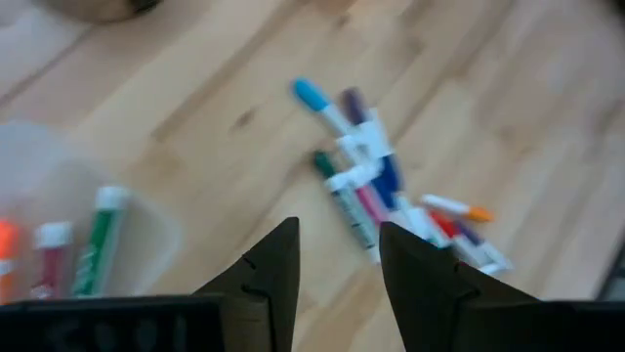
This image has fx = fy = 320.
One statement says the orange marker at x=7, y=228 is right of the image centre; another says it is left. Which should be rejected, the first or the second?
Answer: the first
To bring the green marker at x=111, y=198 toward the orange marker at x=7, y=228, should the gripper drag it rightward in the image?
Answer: no
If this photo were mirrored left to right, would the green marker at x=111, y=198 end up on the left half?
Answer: no
